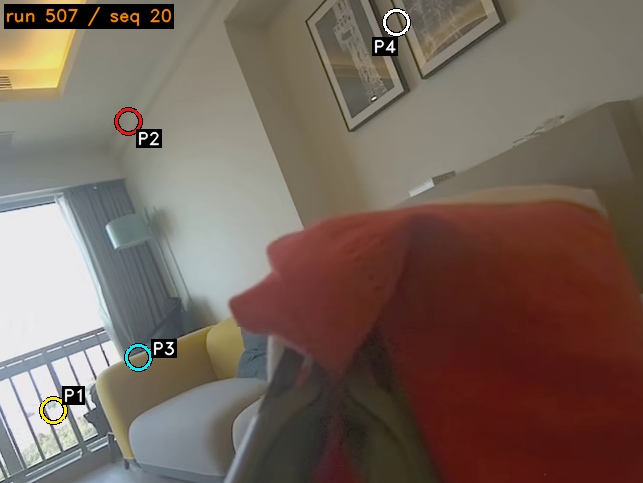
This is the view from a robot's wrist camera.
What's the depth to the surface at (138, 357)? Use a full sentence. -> In this image, the depth of the surface at (138, 357) is roughly 9.0 feet.
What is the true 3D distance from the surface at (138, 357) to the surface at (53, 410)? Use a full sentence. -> The distance from the surface at (138, 357) to the surface at (53, 410) is 3.2 feet.
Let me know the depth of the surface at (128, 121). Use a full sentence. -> From where the picture was taken, the surface at (128, 121) is about 11.8 feet away.
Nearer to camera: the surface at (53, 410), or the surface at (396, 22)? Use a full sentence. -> Comparing the surface at (53, 410) with the surface at (396, 22), the nearer to the camera is the surface at (396, 22).
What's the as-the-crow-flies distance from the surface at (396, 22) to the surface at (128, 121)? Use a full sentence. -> The direct distance between the surface at (396, 22) and the surface at (128, 121) works out to 7.5 feet.
